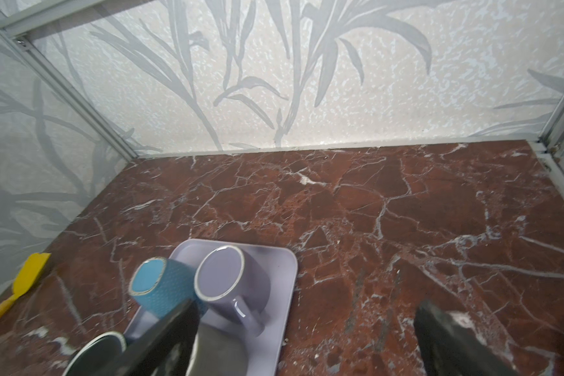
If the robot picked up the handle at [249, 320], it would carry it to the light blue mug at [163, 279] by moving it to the left in the frame.
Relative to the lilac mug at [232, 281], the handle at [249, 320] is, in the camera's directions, 2.5 cm right, 4.4 cm down and 0.8 cm back.
